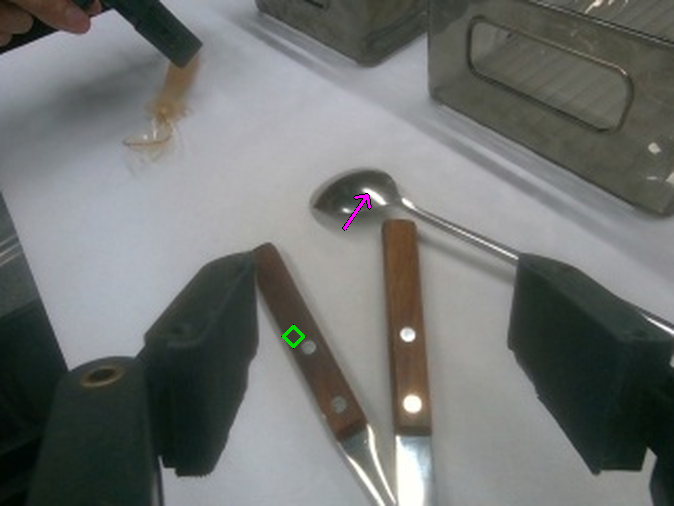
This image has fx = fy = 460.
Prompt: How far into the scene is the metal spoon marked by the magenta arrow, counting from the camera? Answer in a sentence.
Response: The distance from the camera to the metal spoon marked by the magenta arrow is 23.0 cm.

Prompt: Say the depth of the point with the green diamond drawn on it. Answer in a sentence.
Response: The distance between the lens and the point with the green diamond drawn on it is 18.8 cm.

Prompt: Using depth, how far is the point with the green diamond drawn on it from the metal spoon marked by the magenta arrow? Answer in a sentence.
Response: The 3D distance between the point with the green diamond drawn on it and the metal spoon marked by the magenta arrow comes to 8.3 cm.

